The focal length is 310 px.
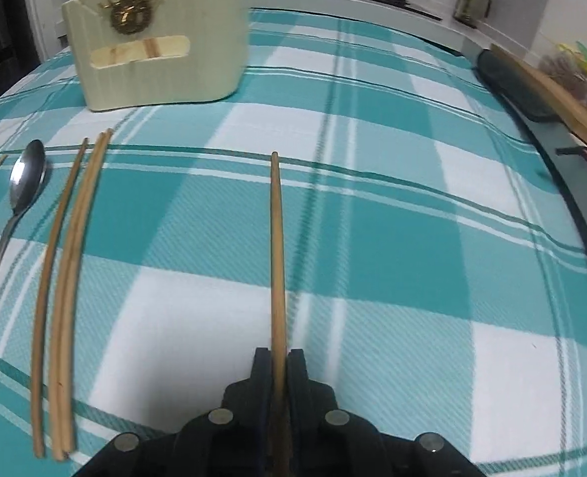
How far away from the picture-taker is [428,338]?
133mm

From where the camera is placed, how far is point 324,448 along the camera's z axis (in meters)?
0.06

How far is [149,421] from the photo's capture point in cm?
9.8

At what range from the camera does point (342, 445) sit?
0.202 ft

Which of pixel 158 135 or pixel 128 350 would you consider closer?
pixel 128 350

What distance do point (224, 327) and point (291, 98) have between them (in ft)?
0.70

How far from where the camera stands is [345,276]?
5.89 inches

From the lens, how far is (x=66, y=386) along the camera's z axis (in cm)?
9.6

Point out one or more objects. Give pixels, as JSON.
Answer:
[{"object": "long wooden utensil", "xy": [547, 81]}, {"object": "spoon", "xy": [15, 211]}]

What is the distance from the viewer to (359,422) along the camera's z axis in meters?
0.07

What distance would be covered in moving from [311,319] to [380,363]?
38 mm

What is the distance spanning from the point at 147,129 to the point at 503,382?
0.30m

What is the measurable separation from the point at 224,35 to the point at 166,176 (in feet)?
0.43

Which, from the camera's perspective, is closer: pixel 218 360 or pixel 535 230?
pixel 218 360

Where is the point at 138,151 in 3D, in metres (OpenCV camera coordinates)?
(-0.112, -0.067, 0.198)

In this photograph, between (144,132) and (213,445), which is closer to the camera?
(213,445)

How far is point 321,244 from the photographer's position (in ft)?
0.53

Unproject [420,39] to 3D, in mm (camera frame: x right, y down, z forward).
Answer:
(271, -431, 509)
